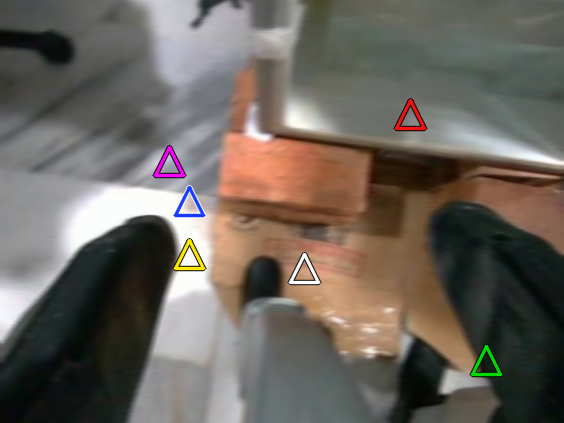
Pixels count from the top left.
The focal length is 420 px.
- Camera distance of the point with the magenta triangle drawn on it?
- 71.6 centimeters.
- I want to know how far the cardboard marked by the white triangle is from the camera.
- 69.6 centimeters.
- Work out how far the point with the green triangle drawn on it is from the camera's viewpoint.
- 7.8 centimeters.
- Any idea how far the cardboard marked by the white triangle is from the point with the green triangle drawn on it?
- 62.2 centimeters.
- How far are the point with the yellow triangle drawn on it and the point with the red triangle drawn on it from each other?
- 41.6 centimeters.
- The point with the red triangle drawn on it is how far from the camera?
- 50.5 centimeters.
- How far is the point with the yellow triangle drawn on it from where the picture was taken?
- 69.7 centimeters.
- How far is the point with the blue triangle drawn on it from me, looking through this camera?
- 70.8 centimeters.
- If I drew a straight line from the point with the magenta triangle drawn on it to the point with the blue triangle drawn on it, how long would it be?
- 7.8 centimeters.
